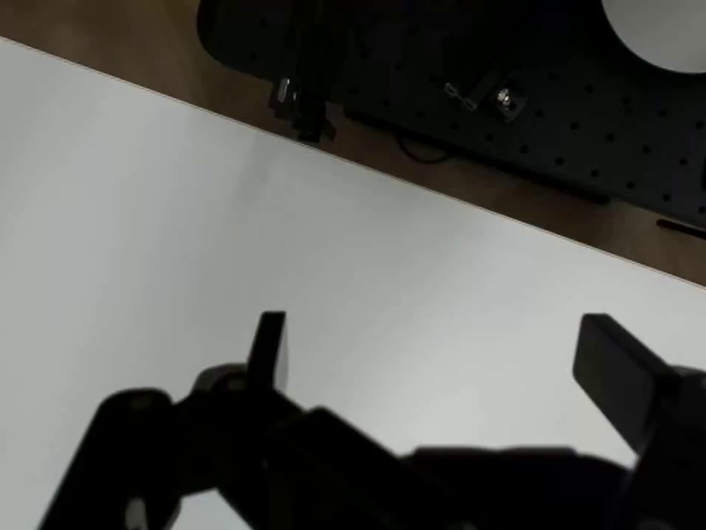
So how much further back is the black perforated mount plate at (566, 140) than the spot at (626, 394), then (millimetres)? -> 357mm
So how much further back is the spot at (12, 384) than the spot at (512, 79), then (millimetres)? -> 96mm
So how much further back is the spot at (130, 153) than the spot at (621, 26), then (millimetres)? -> 80mm
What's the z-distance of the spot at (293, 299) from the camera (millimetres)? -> 541mm
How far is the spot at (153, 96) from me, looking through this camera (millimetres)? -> 521mm
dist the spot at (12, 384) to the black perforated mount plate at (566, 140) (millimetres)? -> 628mm
